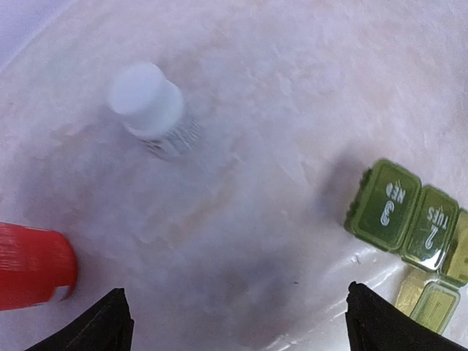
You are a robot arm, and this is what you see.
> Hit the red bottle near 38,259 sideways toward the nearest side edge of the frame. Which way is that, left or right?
Left
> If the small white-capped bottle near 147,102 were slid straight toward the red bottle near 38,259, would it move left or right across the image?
Left
